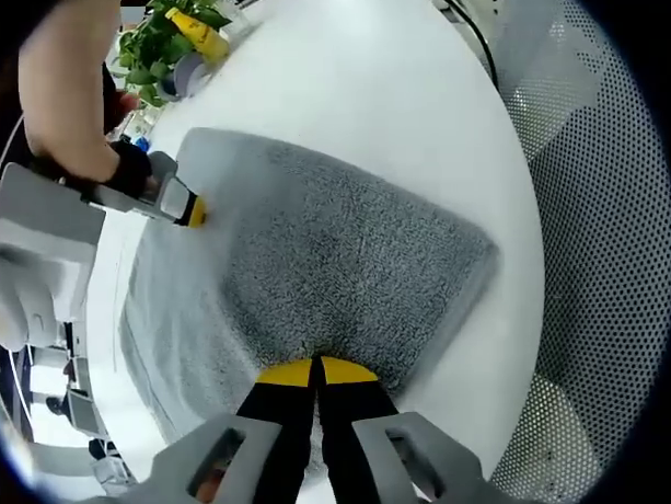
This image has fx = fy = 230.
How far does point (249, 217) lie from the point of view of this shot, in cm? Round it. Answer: 15 centimetres
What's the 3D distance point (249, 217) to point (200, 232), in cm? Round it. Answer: 6 centimetres
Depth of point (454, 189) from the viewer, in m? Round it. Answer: 0.12 metres
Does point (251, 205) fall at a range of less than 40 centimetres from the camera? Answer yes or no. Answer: yes
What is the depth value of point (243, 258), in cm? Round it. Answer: 15 centimetres
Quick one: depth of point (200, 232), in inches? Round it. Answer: 7 inches
